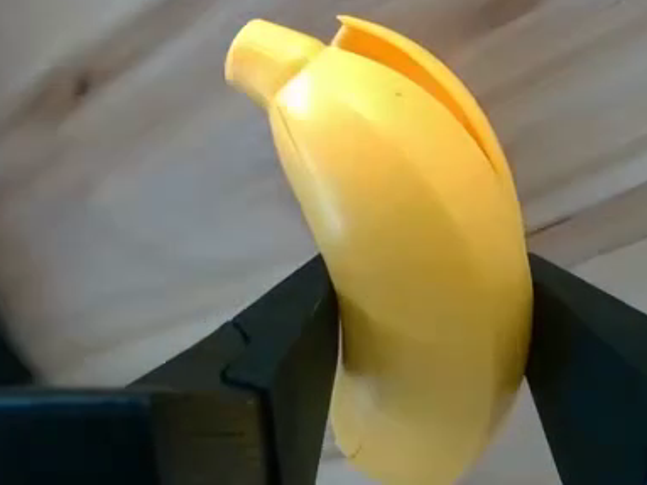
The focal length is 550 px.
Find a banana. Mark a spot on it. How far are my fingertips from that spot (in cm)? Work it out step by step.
Where the fingertips would meet: at (436, 281), depth ≈ 11.0 cm
Banana: at (394, 164), depth ≈ 8.0 cm
Ahead = object depth - fingertip depth = 8.0 - 11.0 = -3.0 cm
Right of the fingertips ≈ -0.9 cm
Down from the fingertips ≈ -2.2 cm
Total distance = √(ahead² + right² + down²) = √((-3.0)² + (-0.9)² + (-2.2)²) = 3.8 cm
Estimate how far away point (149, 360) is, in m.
0.161
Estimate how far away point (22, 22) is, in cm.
13.5
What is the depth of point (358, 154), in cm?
8.1
